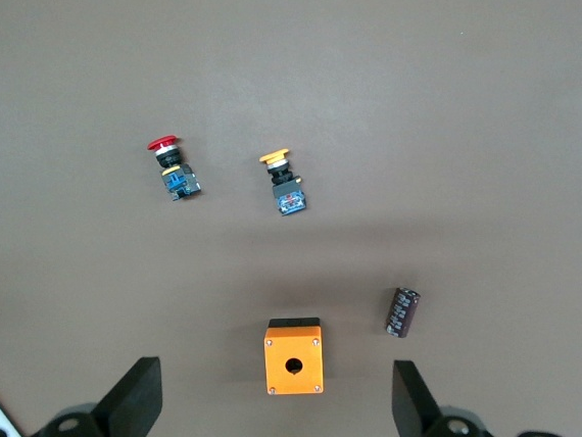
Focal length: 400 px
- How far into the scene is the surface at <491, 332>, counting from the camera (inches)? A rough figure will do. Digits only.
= 21
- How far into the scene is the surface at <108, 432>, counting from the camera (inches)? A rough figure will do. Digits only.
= 5
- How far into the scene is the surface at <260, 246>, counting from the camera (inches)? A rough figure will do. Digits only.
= 21
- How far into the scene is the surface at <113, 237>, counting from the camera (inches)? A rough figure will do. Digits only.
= 22
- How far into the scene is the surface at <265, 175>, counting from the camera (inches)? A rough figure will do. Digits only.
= 21
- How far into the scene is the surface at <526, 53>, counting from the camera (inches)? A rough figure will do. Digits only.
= 19
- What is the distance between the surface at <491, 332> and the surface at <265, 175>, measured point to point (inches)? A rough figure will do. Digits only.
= 15
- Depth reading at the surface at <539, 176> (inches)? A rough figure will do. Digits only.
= 20
